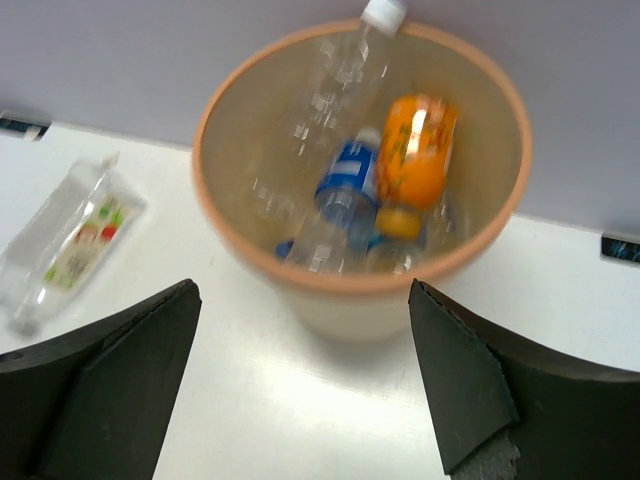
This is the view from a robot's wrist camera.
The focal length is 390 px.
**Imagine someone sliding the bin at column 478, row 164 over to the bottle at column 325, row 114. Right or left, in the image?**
left

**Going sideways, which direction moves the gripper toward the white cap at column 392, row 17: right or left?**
right

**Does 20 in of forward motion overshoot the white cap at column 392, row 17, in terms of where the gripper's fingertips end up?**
yes

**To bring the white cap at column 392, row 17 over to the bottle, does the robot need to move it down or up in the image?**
down

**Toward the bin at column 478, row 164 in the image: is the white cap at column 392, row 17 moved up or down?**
down

